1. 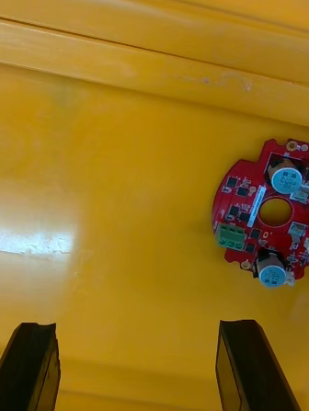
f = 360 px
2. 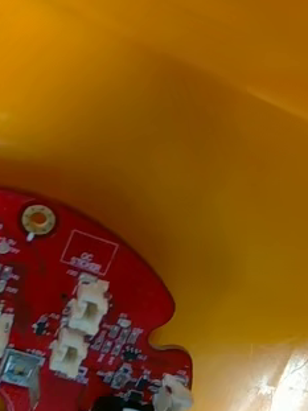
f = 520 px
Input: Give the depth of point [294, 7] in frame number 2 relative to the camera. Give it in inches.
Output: 4.3 inches
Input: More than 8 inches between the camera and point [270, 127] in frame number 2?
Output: no
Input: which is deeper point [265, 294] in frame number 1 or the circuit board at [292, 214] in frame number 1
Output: point [265, 294] in frame number 1
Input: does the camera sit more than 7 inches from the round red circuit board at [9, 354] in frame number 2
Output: no
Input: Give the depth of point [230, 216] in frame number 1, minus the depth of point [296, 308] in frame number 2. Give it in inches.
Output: 3.7 inches
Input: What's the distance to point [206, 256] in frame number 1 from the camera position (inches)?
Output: 9.7 inches
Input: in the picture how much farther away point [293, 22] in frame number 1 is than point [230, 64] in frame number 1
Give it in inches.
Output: 2.0 inches
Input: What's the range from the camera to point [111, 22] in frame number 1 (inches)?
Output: 4.6 inches
